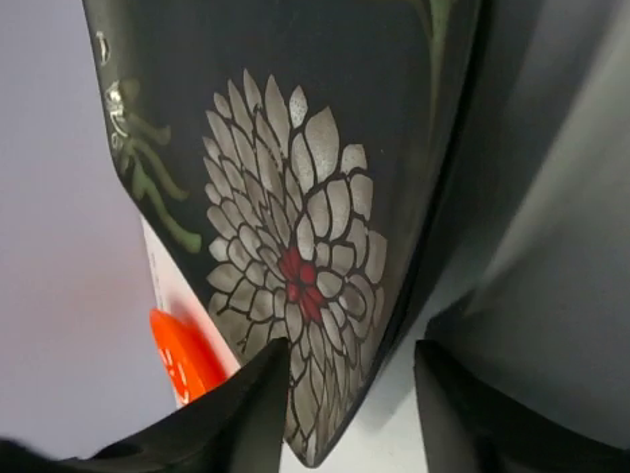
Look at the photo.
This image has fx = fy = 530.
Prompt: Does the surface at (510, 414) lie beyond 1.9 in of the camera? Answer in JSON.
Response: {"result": true}

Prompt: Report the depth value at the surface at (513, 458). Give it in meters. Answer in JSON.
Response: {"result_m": 0.065}

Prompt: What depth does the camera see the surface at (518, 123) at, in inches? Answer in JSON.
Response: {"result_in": 3.8}

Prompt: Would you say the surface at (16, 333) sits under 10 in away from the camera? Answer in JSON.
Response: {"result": false}

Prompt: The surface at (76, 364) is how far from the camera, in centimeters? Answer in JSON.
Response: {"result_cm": 49.8}

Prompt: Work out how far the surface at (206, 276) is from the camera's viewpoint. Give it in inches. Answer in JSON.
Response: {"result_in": 9.5}

